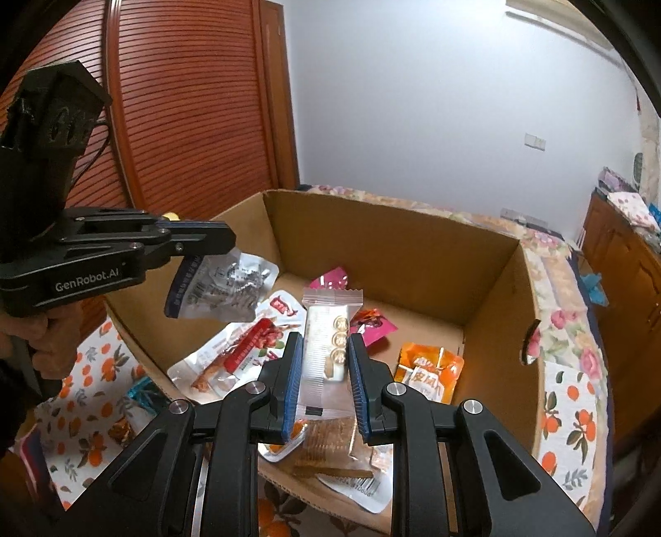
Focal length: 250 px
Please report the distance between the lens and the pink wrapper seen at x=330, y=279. 29.9 cm
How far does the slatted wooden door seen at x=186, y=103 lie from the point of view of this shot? 65.3 cm
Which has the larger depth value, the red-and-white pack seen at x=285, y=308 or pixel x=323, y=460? The red-and-white pack seen at x=285, y=308
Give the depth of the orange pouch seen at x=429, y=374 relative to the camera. 20.3 cm
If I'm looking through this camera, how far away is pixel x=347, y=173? 203.6 cm
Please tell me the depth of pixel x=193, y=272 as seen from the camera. 15.6 cm
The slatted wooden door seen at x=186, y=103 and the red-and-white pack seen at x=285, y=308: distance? 85.5 cm
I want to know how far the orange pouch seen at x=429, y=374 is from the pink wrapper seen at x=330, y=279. 15.5 cm
